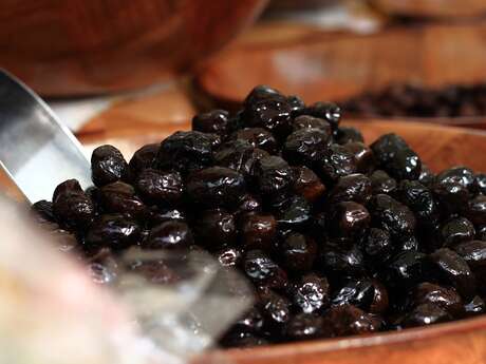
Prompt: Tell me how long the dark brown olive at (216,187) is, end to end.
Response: 2.3 centimeters

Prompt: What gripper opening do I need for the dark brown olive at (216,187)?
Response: 1.5 centimeters

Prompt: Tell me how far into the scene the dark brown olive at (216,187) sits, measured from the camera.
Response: 44.8 centimeters

